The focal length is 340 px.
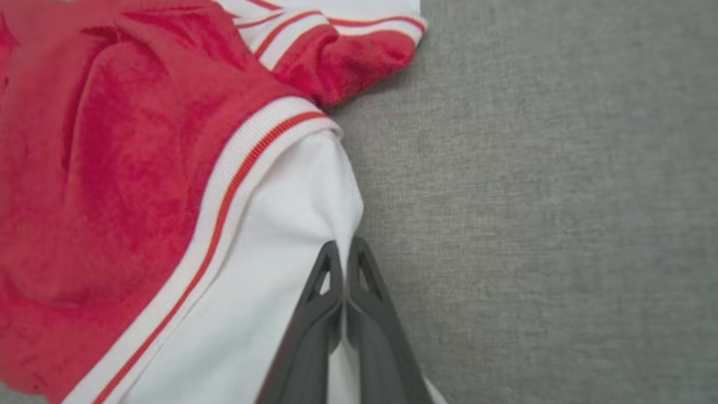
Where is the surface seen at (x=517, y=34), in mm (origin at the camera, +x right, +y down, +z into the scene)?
(59, -63, 133)

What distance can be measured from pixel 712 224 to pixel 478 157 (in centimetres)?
6.6

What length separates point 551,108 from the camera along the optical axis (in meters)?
0.12

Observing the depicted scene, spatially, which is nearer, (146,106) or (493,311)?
(493,311)

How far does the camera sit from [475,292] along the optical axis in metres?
0.11

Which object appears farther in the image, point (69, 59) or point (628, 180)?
point (69, 59)

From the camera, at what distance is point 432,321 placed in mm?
106

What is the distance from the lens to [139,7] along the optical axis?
12.9 centimetres

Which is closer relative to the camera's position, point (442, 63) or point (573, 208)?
point (573, 208)

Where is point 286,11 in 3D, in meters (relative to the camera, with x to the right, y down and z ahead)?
(-0.028, -0.072, 0.131)

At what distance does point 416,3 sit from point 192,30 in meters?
0.09

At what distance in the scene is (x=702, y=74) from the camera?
0.11 m

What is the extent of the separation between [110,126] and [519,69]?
0.502 ft

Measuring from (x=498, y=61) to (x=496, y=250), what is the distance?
0.07 m

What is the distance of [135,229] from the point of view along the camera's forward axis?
0.12 metres

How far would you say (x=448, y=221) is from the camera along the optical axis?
115 mm

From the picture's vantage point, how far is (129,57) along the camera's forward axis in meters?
0.13

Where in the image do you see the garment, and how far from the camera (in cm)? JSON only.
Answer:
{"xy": [71, 150], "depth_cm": 12.6}
